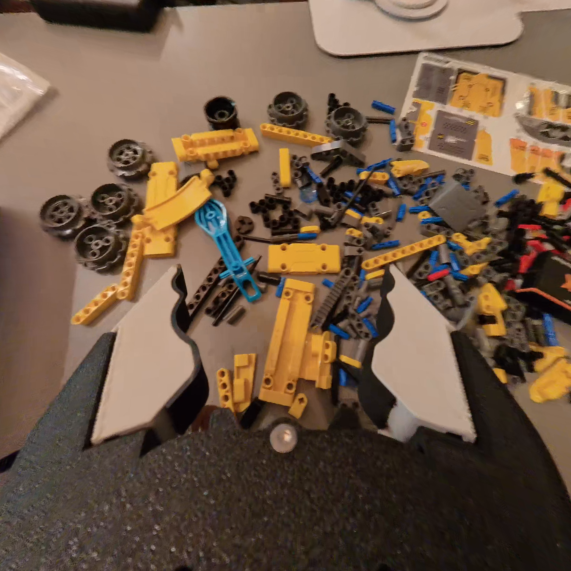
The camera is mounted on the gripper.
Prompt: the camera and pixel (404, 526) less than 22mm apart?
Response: no

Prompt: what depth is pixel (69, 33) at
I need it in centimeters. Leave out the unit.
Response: 26.9

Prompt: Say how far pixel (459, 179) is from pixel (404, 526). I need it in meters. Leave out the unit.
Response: 0.258

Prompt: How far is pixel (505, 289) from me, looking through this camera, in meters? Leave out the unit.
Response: 0.189

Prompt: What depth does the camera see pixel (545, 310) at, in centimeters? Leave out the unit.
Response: 18.2

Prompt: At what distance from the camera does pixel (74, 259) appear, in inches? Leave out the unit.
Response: 7.8

